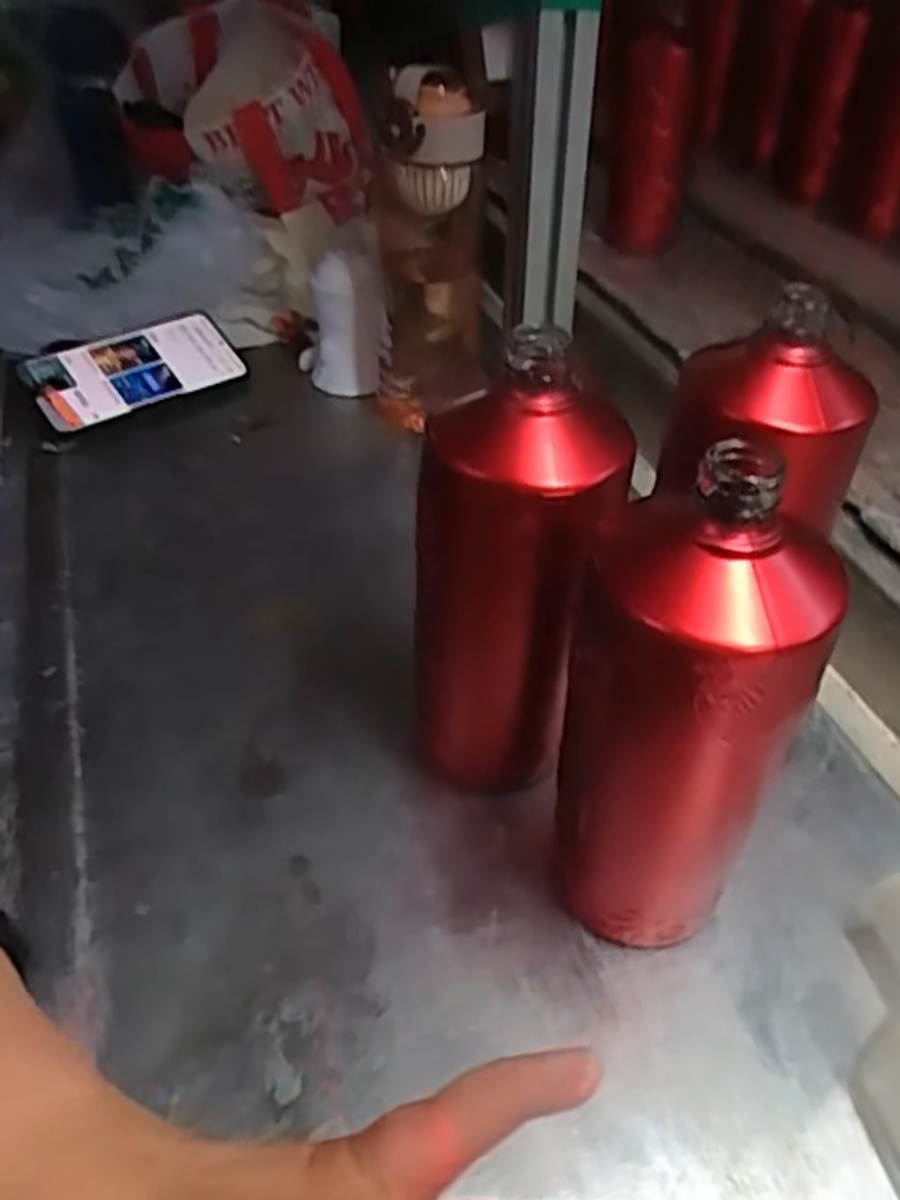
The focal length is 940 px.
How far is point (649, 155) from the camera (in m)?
0.92
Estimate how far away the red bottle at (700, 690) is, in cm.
33.6
